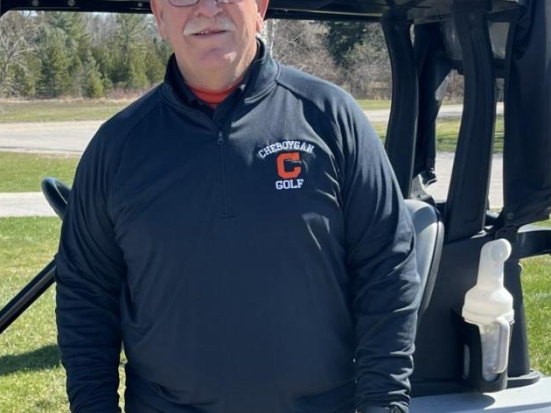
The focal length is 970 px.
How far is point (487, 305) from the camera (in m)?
2.455
